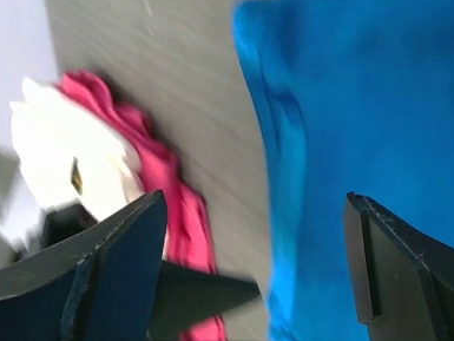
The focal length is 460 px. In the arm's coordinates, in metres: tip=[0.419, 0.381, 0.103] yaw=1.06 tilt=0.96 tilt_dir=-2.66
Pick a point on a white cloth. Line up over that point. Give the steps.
White cloth: at (58, 136)
Going straight down, the gripper lands at: (401, 144)
Offset right in the picture ≈ -0.352 m
Offset up in the picture ≈ -0.096 m
Picture right, in the arm's axes = (cos(yaw), sin(yaw)) = (cos(1.06), sin(1.06)) = (0.489, 0.872)
Picture up, in the arm's axes = (-sin(yaw), cos(yaw)) = (-0.872, 0.489)
Move = offset right × picture right + offset up × picture up = -0.352 × (0.489, 0.872) + (-0.096) × (-0.872, 0.489) = (-0.088, -0.354) m
Goal = tip + move = (0.419, 0.381) + (-0.088, -0.354) = (0.331, 0.027) m
Length of the move = √((-0.088)² + (-0.354)²) = 0.365 m
Already lined up (within 0.02 m)? 0.365 ≥ 0.02, so no
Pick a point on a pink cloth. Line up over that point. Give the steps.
Pink cloth: at (189, 240)
Going straight down, the gripper lands at: (401, 144)
Offset right in the picture ≈ -0.188 m
Offset up in the picture ≈ -0.150 m
Picture right, in the arm's axes = (cos(yaw), sin(yaw)) = (cos(1.06), sin(1.06)) = (0.489, 0.872)
Picture up, in the arm's axes = (-sin(yaw), cos(yaw)) = (-0.872, 0.489)
Move = offset right × picture right + offset up × picture up = -0.188 × (0.489, 0.872) + (-0.150) × (-0.872, 0.489) = (0.039, -0.237) m
Goal = tip + move = (0.419, 0.381) + (0.039, -0.237) = (0.458, 0.144) m
Length of the move = √(0.039² + (-0.237)²) = 0.240 m
Already lined up (within 0.02 m)? 0.240 ≥ 0.02, so no
